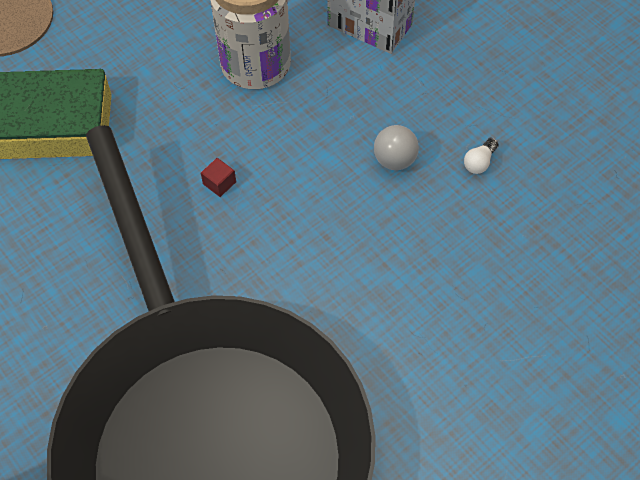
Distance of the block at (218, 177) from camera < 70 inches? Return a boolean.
true
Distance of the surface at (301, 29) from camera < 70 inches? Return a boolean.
true
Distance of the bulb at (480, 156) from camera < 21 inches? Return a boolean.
false
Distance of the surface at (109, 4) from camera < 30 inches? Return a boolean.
false
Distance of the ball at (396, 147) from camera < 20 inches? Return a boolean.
false
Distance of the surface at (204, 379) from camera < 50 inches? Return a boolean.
true
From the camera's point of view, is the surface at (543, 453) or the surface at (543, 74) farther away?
the surface at (543, 74)
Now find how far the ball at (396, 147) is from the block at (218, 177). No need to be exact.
approximately 6 inches
